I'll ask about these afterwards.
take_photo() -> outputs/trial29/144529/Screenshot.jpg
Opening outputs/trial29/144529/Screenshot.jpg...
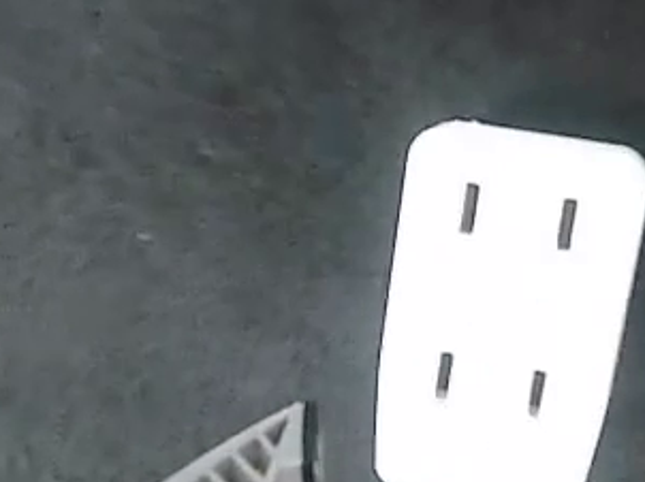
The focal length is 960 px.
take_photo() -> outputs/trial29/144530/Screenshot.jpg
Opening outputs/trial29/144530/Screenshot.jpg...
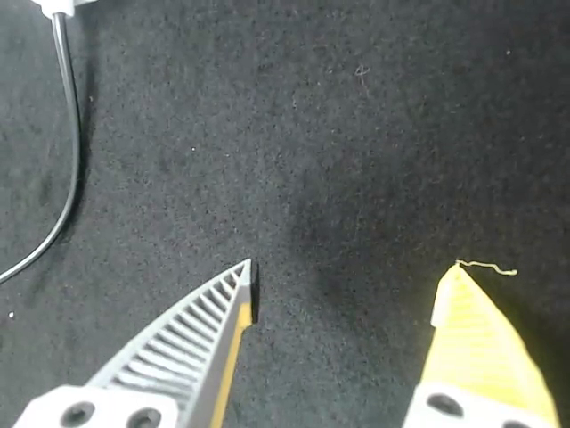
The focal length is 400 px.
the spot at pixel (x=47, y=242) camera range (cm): 21.3
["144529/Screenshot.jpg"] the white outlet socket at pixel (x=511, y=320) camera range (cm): 12.7
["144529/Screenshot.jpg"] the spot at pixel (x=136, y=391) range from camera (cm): 19.9
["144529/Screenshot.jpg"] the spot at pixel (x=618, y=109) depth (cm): 15.1
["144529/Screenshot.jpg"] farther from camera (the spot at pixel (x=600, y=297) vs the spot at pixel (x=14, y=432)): spot at pixel (x=14, y=432)
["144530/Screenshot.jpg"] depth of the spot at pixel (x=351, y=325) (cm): 15.2
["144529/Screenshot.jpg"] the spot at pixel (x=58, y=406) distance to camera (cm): 20.8
